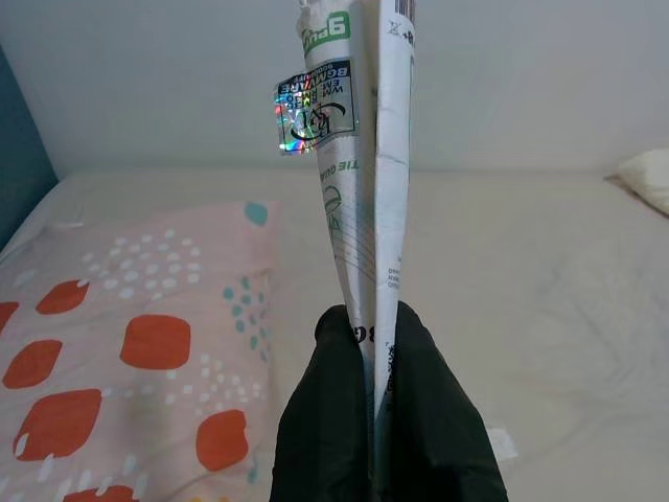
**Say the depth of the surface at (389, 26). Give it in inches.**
Approx. 3.8 in

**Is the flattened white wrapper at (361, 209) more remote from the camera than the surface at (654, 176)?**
Nope

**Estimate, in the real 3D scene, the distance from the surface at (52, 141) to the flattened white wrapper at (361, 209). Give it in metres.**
Approx. 0.942 m

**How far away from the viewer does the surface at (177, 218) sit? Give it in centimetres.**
Approx. 52.0 cm

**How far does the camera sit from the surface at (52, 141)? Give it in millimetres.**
Approx. 820 mm

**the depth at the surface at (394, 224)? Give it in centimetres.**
Approx. 8.8 cm

